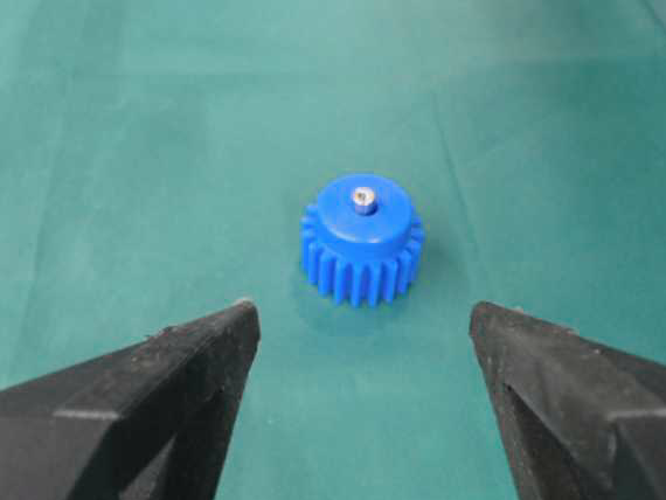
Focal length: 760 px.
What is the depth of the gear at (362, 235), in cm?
39.8
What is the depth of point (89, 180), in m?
0.440
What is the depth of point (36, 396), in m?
0.094
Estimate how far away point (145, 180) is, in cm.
44.3
